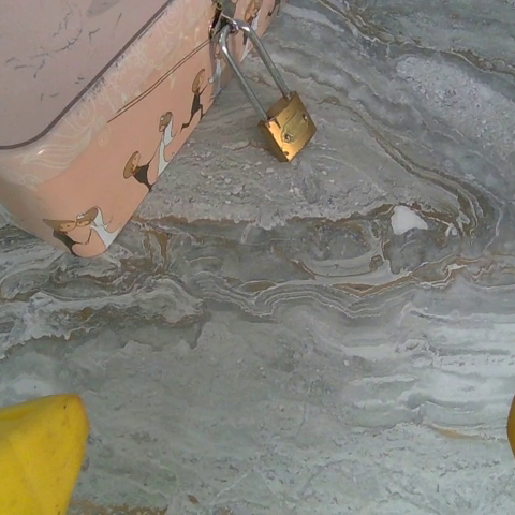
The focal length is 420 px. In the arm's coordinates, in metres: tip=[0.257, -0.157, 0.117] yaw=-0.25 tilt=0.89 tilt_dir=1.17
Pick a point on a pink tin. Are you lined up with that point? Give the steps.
Pink tin: at (59, 96)
Going straight down, the gripper lands at: (254, 434)
Gap right in the picture ≈ -0.074 m
Gap up in the picture ≈ 0.098 m
Picture right, in the arm's axes = (cos(yaw), sin(yaw)) = (cos(-0.25), sin(-0.25)) = (0.969, -0.247)
Picture up, in the arm's axes = (-sin(yaw), cos(yaw)) = (0.247, 0.969)
Move = gap right × picture right + gap up × picture up = -0.074 × (0.969, -0.247) + 0.098 × (0.247, 0.969) = (-0.047, 0.113) m
Target = tip + move = (0.257, -0.157) + (-0.047, 0.113) = (0.210, -0.044) m
Length of the move = √((-0.047)² + 0.113²) = 0.122 m
Lined up (within 0.02 m)? 0.122 ≥ 0.02, so no
